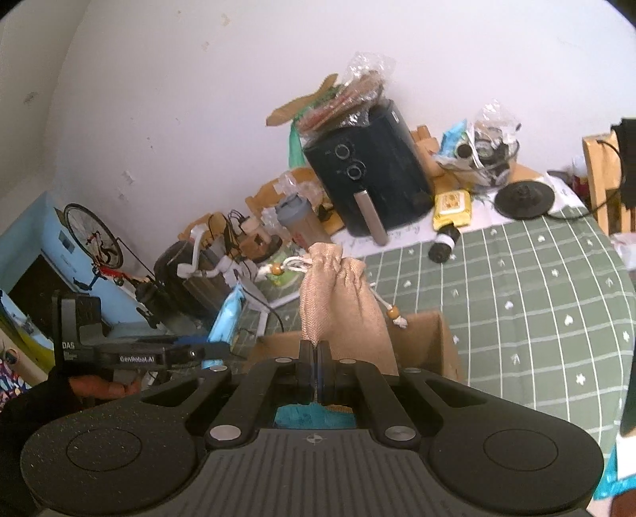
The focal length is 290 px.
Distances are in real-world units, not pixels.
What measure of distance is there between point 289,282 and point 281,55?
2.514 ft

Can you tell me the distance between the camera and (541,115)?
24.29 inches

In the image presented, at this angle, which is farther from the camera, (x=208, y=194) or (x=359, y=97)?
(x=208, y=194)

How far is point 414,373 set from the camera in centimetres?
8.7

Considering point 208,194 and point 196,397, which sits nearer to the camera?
point 196,397

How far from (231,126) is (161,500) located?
126.0 cm

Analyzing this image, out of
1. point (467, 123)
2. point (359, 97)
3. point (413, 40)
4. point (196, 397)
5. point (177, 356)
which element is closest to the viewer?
point (196, 397)

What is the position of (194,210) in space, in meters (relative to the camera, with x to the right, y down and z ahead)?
(-0.647, -0.358, 1.500)

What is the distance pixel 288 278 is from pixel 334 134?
15.40 inches

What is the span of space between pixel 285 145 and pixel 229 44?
1.541 ft

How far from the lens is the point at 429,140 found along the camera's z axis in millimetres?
792

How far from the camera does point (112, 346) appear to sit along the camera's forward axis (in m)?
0.230

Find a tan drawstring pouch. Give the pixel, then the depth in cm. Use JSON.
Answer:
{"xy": [341, 302], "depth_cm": 16.8}

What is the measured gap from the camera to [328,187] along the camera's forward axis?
710 millimetres

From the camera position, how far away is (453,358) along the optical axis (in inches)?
11.24

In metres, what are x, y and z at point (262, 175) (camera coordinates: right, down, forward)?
(-0.218, -0.427, 1.201)

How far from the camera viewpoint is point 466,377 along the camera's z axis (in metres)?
0.371

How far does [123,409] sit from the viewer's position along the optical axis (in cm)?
5.6
